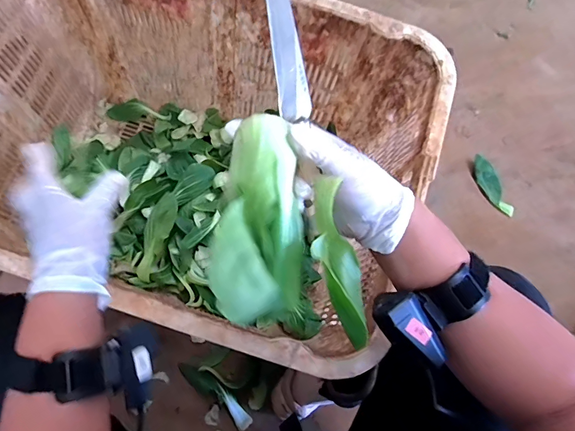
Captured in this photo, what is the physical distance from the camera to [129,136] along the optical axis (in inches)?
31.97

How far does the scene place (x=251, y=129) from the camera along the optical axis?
0.267 meters

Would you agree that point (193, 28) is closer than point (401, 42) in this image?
No

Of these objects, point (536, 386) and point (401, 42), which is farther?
point (401, 42)

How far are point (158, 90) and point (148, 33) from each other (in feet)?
0.488

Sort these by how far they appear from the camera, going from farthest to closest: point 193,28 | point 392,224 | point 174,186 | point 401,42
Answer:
point 174,186 → point 193,28 → point 401,42 → point 392,224

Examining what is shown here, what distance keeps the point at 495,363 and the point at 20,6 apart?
2.584 feet

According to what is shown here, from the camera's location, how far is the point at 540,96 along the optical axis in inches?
39.49

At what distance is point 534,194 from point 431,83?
529mm

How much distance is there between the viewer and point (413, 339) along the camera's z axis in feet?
0.995

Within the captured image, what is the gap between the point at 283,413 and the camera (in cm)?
67.2

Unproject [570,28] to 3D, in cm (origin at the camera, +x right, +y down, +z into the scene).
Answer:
(68.7, -45.4, 105.7)

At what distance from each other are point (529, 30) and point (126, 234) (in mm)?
1076

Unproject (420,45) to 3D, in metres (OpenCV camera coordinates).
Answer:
(0.173, -0.224, 0.551)

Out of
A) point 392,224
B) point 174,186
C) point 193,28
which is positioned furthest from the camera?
point 174,186

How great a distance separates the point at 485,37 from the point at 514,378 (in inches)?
37.72

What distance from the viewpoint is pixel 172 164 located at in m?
0.758

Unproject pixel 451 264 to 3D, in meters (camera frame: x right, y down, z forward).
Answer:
(0.128, 0.040, 0.316)

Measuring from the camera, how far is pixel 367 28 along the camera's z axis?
0.552 metres

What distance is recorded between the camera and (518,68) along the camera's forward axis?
3.278ft

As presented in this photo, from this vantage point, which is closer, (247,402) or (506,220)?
(247,402)

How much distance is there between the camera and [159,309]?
397mm

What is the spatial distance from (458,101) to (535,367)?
2.559 feet
